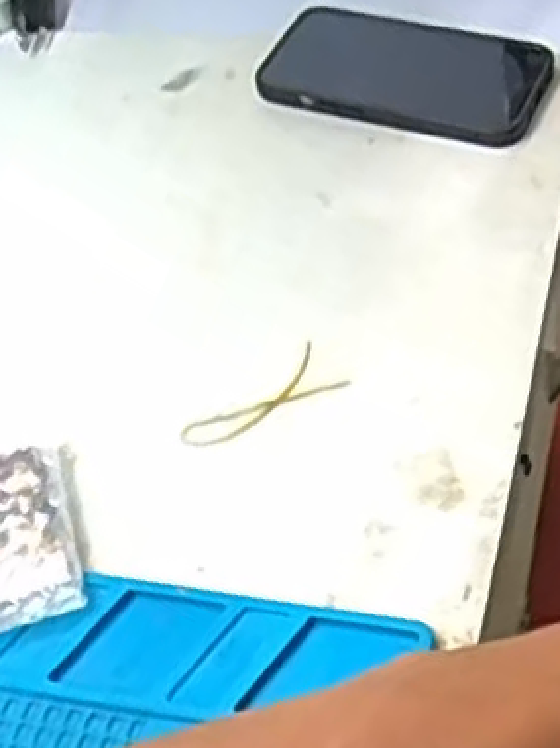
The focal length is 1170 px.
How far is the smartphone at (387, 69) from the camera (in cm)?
62.6
